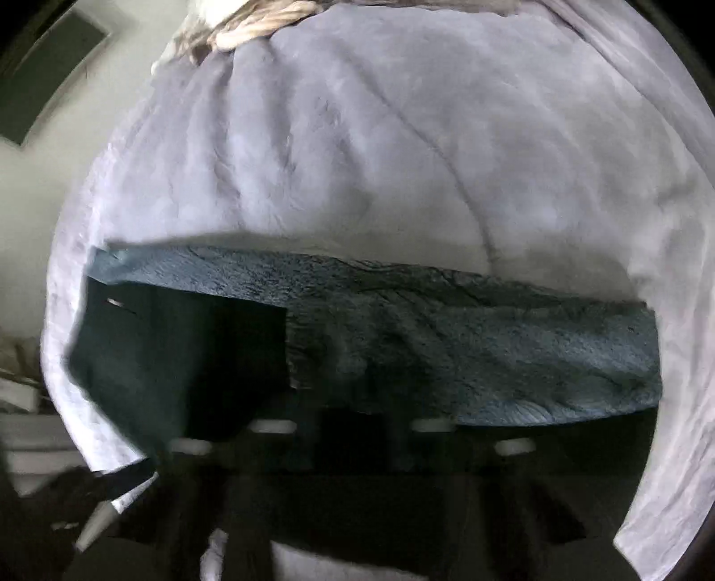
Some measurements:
- Camera distance of the point near 187,366? Round it.
- 18 cm
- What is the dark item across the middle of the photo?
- A dark piece of cloth or clothing
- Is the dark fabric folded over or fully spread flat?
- Part of the dark fabric is folded over.
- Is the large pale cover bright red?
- No, it is a pale greyish lilac.
